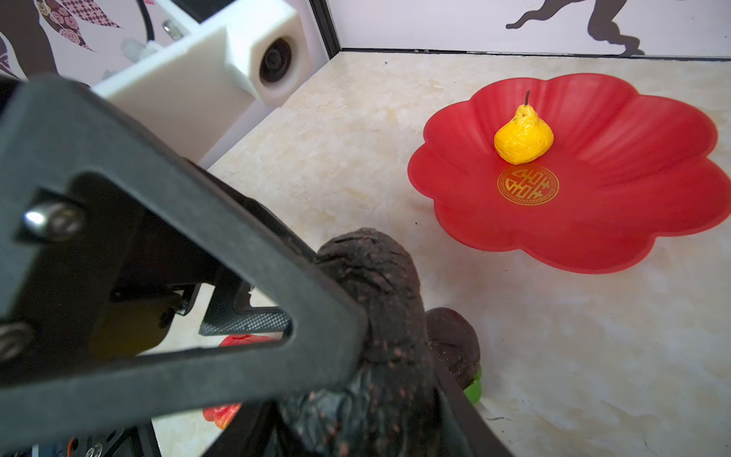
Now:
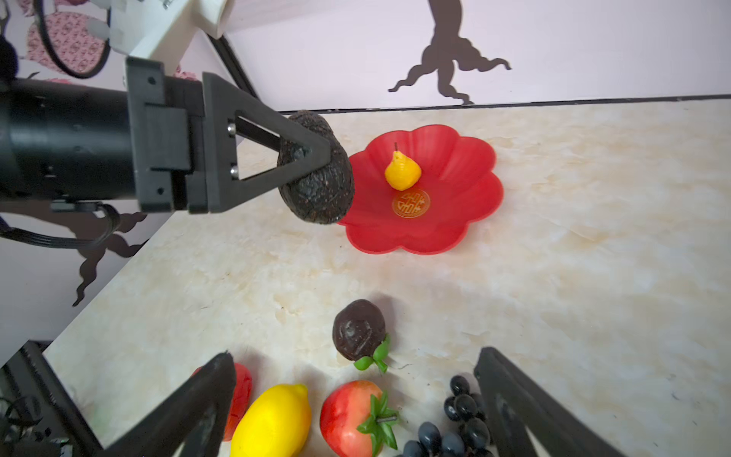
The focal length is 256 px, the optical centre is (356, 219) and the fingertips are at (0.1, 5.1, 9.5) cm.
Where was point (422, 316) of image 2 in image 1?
[532, 353]
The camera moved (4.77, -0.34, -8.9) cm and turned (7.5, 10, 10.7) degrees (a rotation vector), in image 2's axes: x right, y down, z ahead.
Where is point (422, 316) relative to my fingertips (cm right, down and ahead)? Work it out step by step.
Match in image 1: (532, 353)
Lens distortion: small
With the camera's turn undone = (532, 353) rotated by (-7.5, -10, -10.7) degrees = (505, 351)
Shift in x = 505 - 422 = 83 px
Pixels from centre = 505 - 356 = 149 px
Depth = (focal length * move right - pixels from centre * move ahead) / shift = (256 * 4.77 - 149 * (-8.9)) / 83 = (1221.12 - (-1326.1)) / 83 = 2547.22 / 83 = 30.7 cm
Right of the camera ~ 8.0 cm
Down from the camera ~ 10.8 cm
From the fingertips = (right, down, depth) - fingertips = (8.0, 10.8, 30.7) - (0.1, 5.1, 9.5) = (7.9, 5.7, 21.2) cm
Between the fingers? no
